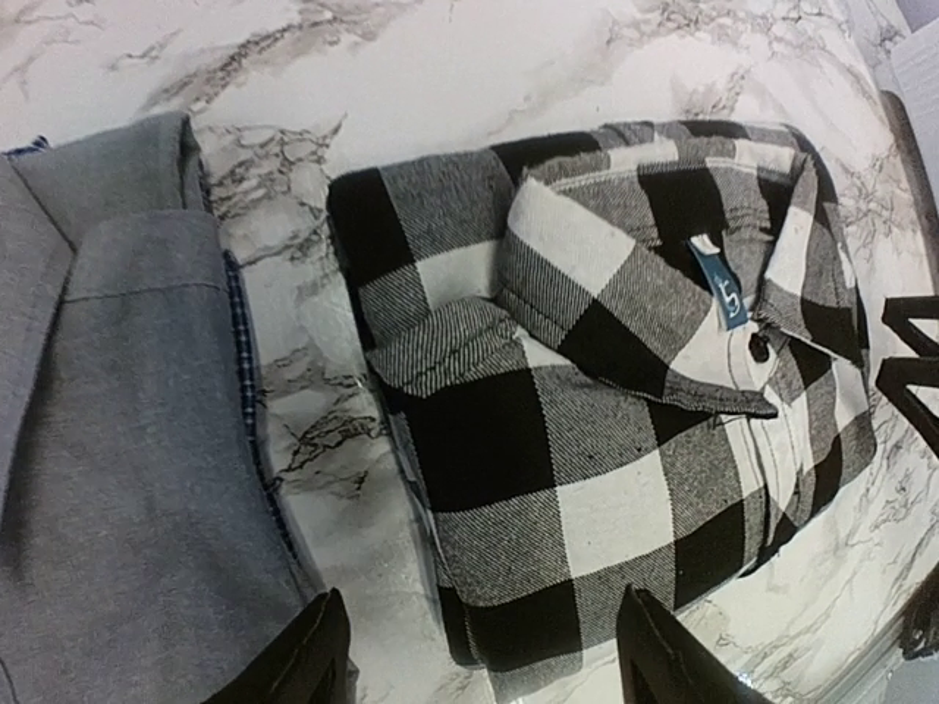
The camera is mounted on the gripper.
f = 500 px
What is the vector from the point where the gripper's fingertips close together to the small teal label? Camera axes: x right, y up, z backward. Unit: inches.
(3.4, 3.2, -2.6)
